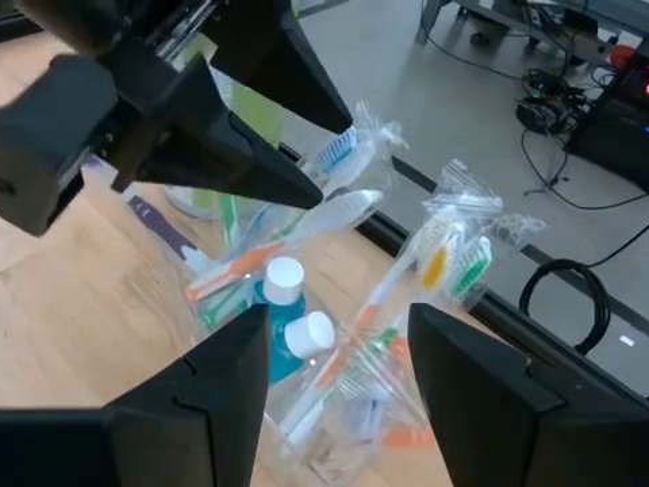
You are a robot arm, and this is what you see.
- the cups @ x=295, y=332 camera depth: 0.252 meters
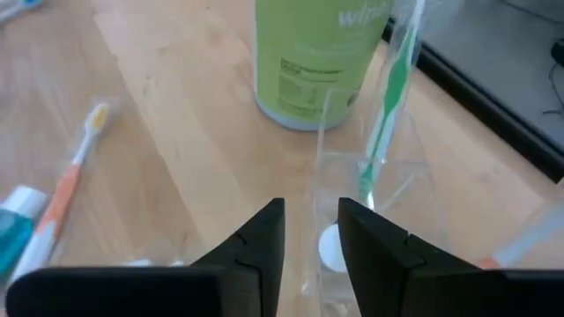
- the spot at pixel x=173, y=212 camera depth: 0.229 meters
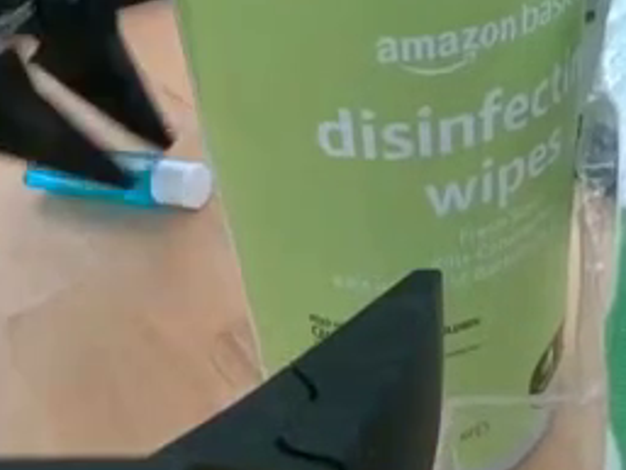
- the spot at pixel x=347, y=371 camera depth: 0.075 meters
